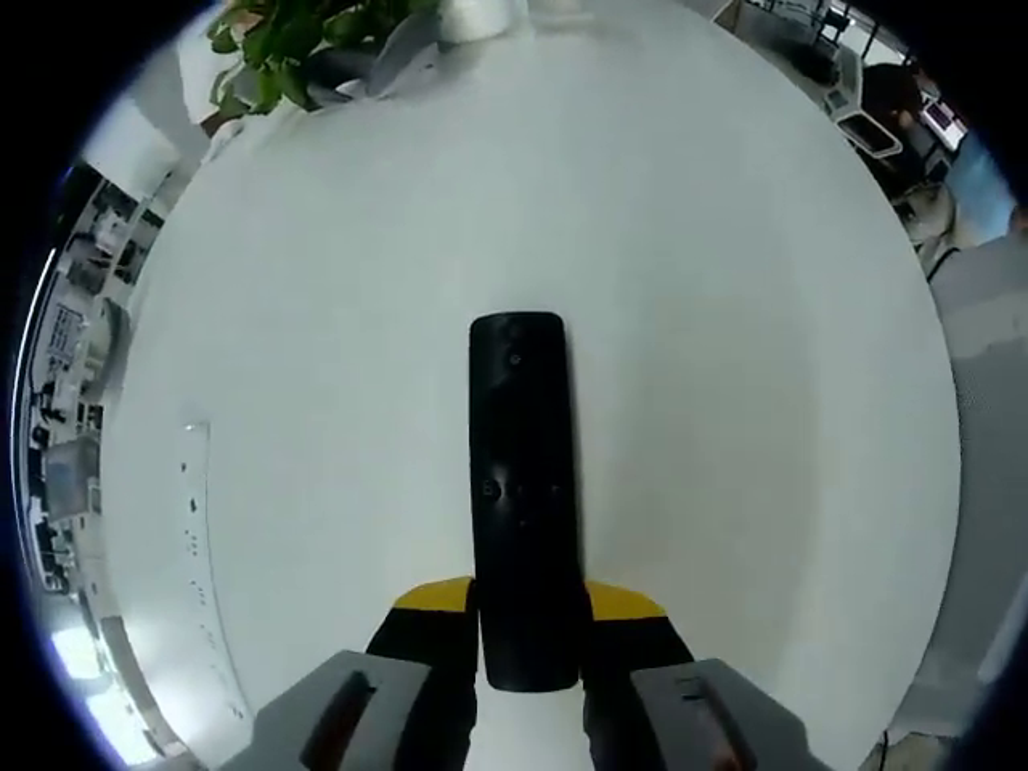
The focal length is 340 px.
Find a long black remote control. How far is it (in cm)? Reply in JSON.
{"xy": [534, 606], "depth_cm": 9.9}
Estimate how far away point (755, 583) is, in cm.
11.8
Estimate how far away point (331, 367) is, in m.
0.156
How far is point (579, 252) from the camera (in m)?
0.152
